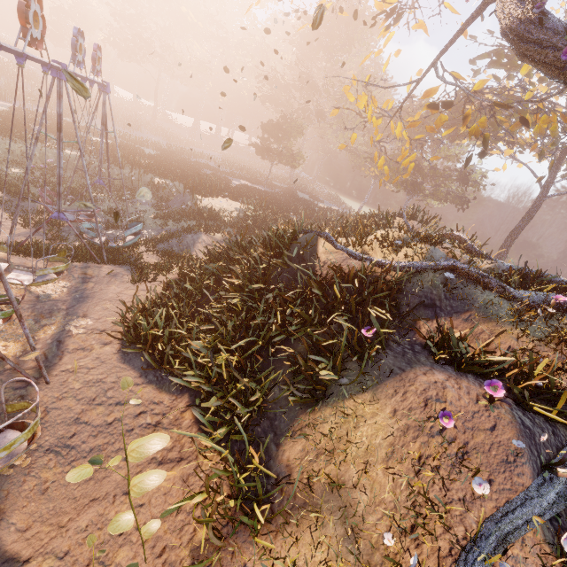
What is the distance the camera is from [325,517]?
14.5 feet

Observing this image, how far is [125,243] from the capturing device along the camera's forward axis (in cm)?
1222

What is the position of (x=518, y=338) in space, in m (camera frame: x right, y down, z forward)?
(5.44, 1.28, 6.55)

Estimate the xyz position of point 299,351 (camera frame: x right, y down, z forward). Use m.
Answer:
(0.39, 1.71, 7.14)

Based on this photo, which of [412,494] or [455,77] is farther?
[455,77]

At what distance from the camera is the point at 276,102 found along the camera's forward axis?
44281 millimetres

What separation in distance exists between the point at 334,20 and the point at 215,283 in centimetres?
4752

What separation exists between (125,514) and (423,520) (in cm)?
434

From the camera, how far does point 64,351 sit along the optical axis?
7355mm

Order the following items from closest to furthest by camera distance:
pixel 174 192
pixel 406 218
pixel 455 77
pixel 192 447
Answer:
pixel 192 447 < pixel 455 77 < pixel 406 218 < pixel 174 192

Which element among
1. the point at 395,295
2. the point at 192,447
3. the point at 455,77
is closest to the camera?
the point at 192,447

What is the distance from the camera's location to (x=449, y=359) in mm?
6488

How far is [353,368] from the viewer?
246 inches

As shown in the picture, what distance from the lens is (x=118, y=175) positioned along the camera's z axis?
20.9 meters

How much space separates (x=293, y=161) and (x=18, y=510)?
124 ft

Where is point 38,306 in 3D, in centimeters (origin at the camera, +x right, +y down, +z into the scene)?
(-709, 68, 820)

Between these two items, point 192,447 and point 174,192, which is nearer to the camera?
point 192,447

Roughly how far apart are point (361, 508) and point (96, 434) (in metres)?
5.43

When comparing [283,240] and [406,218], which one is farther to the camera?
[406,218]

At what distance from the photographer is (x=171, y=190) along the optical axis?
21594mm

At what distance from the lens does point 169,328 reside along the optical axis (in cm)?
855

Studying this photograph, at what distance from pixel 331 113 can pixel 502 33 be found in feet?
39.9

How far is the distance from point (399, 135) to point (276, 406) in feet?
63.9
